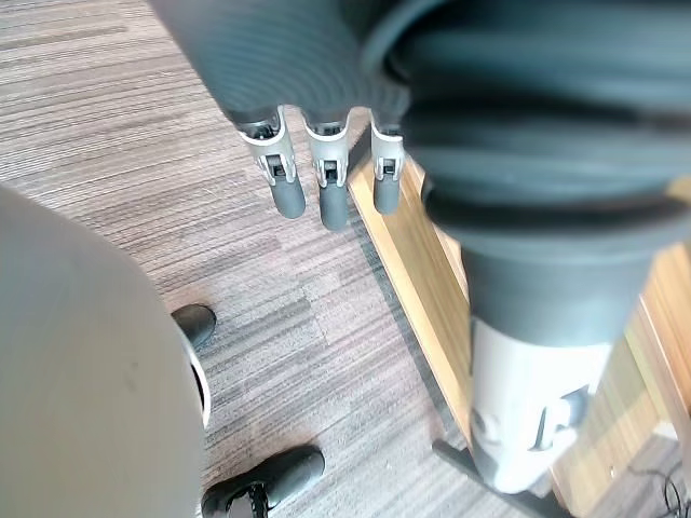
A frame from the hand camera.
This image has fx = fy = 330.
From the camera, how far is pixel (262, 187)?
A) 117.7 cm
B) 57.5 cm
C) 240.7 cm
-> B
how far away is pixel (175, 152) from the camera in this shot
A) 52.9 cm
B) 33.5 cm
-> A
What's the distance from my viewpoint to pixel (82, 391)?
A) 11.2 cm
B) 7.1 cm
C) 4.4 cm
-> A
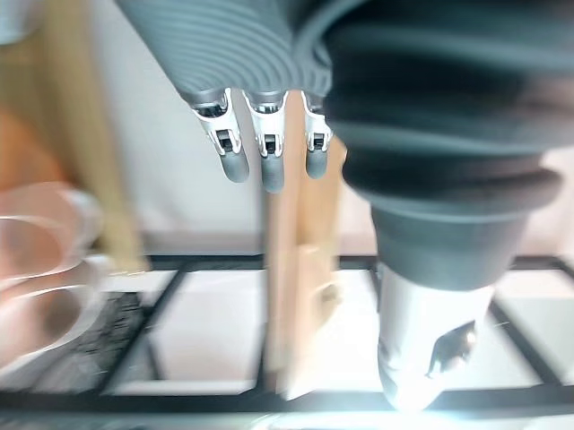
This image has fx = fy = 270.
From the camera, how far is pixel (264, 141)?
A) 9.8 cm
B) 21.3 cm
C) 31.3 cm
D) 14.5 cm
-> D
how far away is pixel (446, 123) from the camera in this shot
A) 4.1 cm
B) 2.2 cm
C) 7.9 cm
-> A
What's the distance from my viewpoint to pixel (529, 73)?
A) 0.9 cm
B) 0.4 cm
C) 3.8 cm
D) 1.8 cm
-> C
